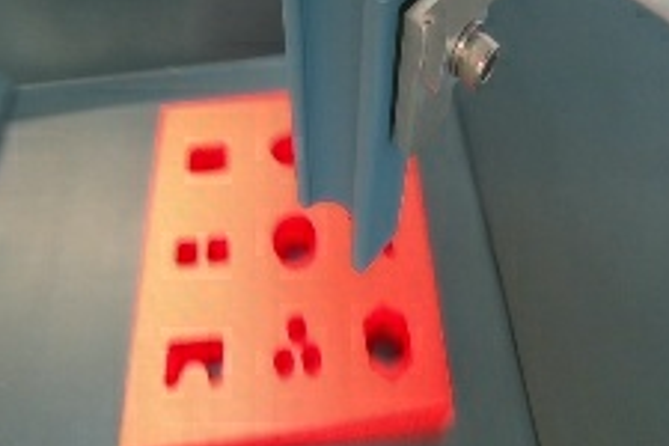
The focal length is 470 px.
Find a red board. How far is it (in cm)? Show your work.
Pixel: (257, 331)
Edges: (141, 289), (431, 257)
Apparent span = sqrt((431 - 141)^2 + (289 - 257)^2) = 292 px
True span ≈ 22.9 cm
Depth = focal length * true span / apparent span = 470 * 22.9 / 292 = 36.9 cm
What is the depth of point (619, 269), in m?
0.338
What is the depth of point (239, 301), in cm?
35.6
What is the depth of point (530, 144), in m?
0.421
